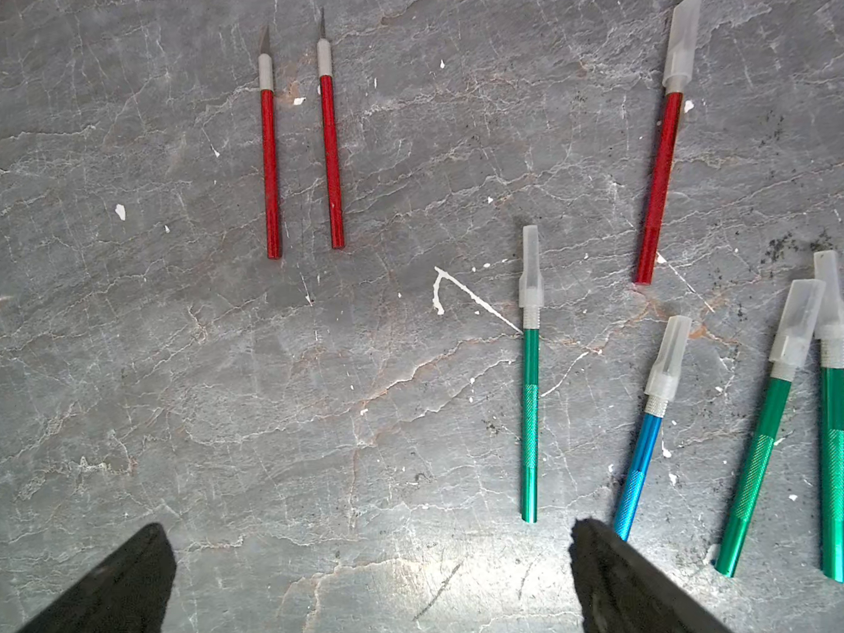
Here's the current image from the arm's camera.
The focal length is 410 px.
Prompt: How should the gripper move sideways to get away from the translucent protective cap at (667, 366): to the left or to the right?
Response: left

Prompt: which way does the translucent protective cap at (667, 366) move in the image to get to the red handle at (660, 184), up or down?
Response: up

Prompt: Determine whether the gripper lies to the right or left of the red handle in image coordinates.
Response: left

